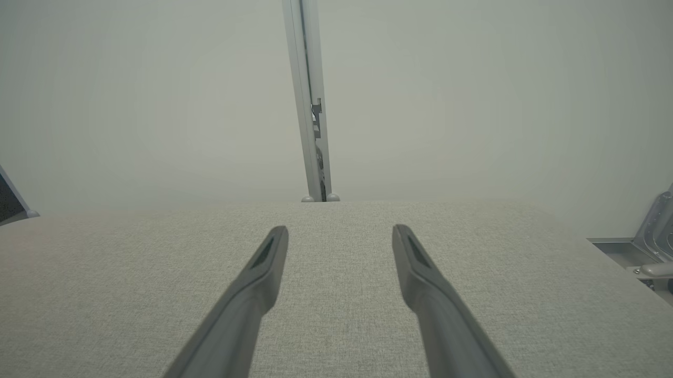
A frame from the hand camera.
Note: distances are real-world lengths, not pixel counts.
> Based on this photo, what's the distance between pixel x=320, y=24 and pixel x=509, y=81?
Looks like 448 millimetres.
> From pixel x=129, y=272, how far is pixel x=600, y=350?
My estimate is 466 millimetres.
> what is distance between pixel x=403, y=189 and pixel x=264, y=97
About 441 millimetres, straight-line.
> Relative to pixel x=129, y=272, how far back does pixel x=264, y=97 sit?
Looks like 336 millimetres.
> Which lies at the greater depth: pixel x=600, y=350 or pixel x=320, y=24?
Pixel x=320, y=24 is further away.
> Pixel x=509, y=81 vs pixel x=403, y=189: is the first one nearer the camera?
yes
